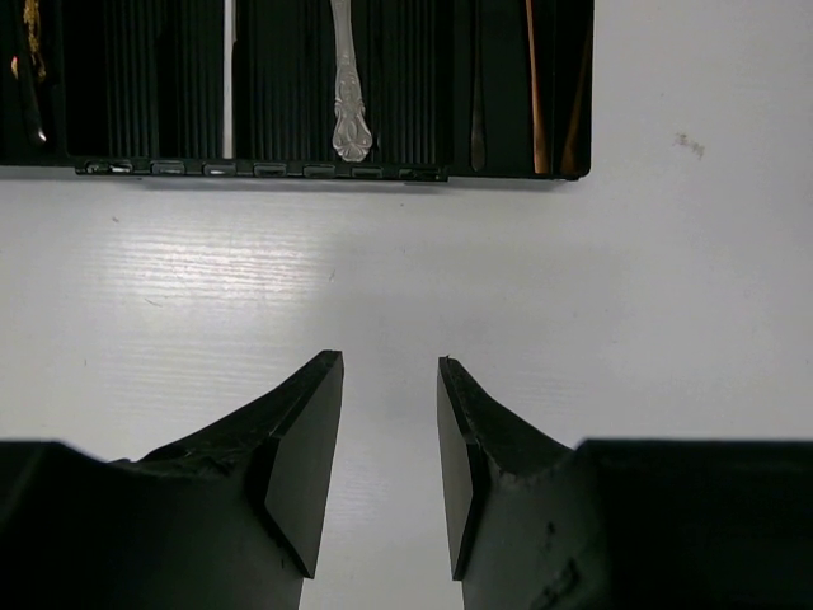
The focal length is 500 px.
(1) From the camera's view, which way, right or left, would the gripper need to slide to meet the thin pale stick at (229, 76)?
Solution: left
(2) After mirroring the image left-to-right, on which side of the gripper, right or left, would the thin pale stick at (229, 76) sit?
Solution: right
